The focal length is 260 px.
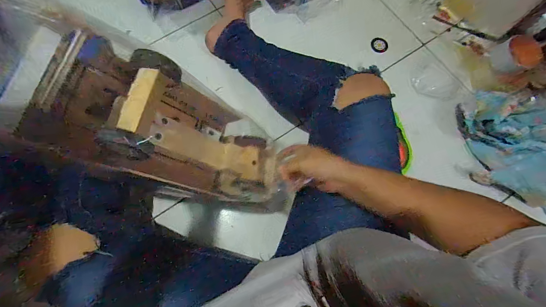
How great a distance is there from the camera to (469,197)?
1.017 feet

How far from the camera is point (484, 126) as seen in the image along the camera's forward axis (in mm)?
588

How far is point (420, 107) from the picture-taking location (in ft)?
2.085

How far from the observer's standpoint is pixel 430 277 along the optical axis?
17.6 cm

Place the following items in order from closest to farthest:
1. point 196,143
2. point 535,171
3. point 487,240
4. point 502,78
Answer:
point 487,240 → point 196,143 → point 535,171 → point 502,78

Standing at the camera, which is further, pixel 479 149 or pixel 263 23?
pixel 263 23

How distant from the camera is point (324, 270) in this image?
20.3 cm

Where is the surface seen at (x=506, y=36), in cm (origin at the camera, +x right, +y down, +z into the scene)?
(58.6, -29.7, 65.6)

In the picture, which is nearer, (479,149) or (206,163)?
(206,163)

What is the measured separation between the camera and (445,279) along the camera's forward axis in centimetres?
17.3

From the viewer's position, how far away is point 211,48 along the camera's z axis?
644 mm

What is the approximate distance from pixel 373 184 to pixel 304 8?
0.550 meters

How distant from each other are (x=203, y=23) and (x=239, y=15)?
11.9cm

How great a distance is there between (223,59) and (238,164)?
37.2cm

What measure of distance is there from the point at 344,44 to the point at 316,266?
0.625m

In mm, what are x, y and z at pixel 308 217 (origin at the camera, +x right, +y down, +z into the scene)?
(55, 100, 403)

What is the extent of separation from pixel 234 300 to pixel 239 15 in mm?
654

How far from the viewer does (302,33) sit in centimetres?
69.7

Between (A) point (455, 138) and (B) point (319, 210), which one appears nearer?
(B) point (319, 210)

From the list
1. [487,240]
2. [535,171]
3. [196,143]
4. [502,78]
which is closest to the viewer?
[487,240]

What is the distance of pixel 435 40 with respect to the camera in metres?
0.691

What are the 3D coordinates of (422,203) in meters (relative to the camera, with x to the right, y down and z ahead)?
(0.183, 0.061, 0.319)

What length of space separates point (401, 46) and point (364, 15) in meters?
0.127
